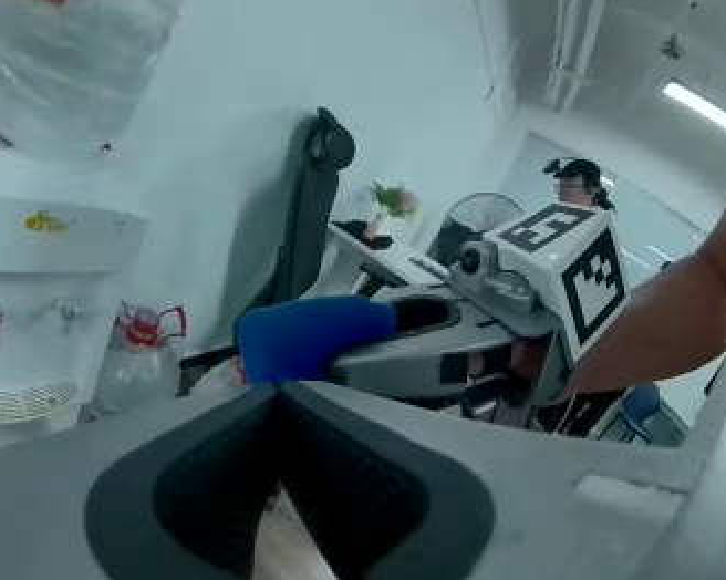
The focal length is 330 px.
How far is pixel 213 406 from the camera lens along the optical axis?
9.1cm

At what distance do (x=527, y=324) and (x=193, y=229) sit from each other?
3.003 ft

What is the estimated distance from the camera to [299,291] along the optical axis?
1.104 m

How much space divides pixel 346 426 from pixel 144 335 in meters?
0.783

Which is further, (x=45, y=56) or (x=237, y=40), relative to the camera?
(x=237, y=40)

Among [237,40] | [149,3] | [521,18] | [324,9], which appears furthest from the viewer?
[521,18]

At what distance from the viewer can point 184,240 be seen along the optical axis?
2.862 feet

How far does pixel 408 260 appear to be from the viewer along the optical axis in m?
1.678

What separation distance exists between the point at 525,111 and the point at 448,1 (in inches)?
108.81

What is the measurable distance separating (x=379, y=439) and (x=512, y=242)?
0.180 meters

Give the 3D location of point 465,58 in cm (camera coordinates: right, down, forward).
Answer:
(67.4, -130.8, 169.1)

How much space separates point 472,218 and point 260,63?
9.582 feet

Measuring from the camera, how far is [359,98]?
3.713 feet

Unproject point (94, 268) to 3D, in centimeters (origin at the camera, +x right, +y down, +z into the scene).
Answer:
(-38.2, -1.3, 38.6)

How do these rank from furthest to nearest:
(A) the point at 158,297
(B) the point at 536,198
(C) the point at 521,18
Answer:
(B) the point at 536,198, (C) the point at 521,18, (A) the point at 158,297

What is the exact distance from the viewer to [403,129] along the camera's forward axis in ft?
5.127

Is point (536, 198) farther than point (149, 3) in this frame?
Yes

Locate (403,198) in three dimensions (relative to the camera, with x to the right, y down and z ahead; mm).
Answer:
(204, -428, 1572)

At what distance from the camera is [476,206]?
10.939ft

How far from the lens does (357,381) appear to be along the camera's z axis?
0.618ft

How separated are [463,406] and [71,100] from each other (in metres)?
0.507

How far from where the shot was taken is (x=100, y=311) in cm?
45.6

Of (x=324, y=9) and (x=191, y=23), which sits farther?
(x=324, y=9)
